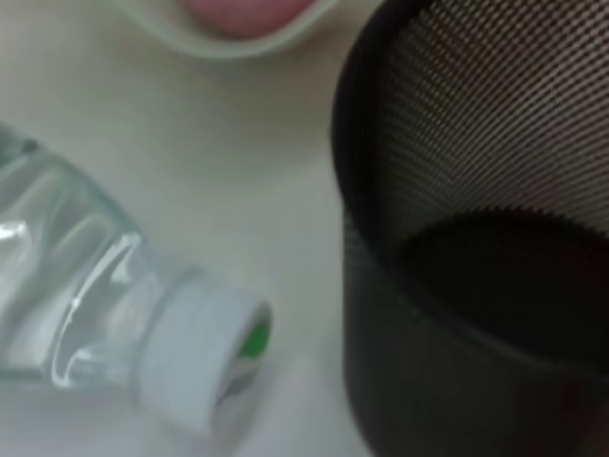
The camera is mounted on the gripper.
How far is the spot at pixel 275,2 located from the spot at pixel 606,293 (cm)? A rough figure will do. Number only. 11
Distance of the spot at pixel 253,15 from the lens (cm)? A rough figure will do. Number only. 25
What is the direct line distance between the spot at pixel 253,15 and the spot at pixel 47,158 (cm)? A rough figure will do. Number only. 6
Estimate the camera's range to the spot at pixel 275,2. Report lengths in cm. A rough figure will do. Number only. 25
Can you tell me whether the spot at pixel 139,57 or the spot at pixel 606,367 is closer to the camera? spot at pixel 606,367
I'm trying to figure out if the spot at pixel 218,379 or the spot at pixel 606,293 is closer to the camera. Which? spot at pixel 218,379
Camera-to-spot at pixel 47,158 range (cm)? A rough figure will do. Number only. 23
